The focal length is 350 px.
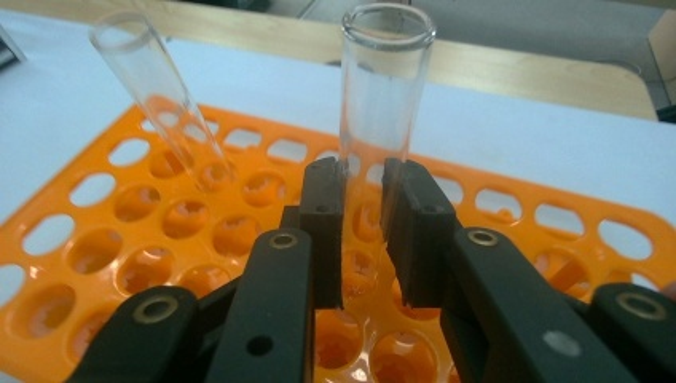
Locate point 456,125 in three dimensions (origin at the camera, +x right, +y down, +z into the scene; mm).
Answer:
(80, -44, 232)

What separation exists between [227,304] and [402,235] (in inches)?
1.67

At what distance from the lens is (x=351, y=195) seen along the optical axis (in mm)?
83

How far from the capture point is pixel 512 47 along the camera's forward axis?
1559mm

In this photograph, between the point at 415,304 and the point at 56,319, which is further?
the point at 56,319

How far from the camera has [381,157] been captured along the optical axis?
7.5 cm

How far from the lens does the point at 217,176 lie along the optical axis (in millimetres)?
135

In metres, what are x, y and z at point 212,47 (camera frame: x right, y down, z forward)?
(-0.107, -0.123, 0.296)

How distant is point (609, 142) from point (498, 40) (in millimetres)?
1630

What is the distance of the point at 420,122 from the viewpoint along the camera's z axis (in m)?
0.235

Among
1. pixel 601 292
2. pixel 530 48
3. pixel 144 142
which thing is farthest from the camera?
pixel 530 48

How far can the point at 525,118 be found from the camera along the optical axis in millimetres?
235

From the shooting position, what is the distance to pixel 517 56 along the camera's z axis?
0.318m

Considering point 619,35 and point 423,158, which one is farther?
point 619,35

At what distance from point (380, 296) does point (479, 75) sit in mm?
263

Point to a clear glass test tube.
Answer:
[383,88]

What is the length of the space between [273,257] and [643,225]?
0.139m

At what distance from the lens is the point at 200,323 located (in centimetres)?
6.2
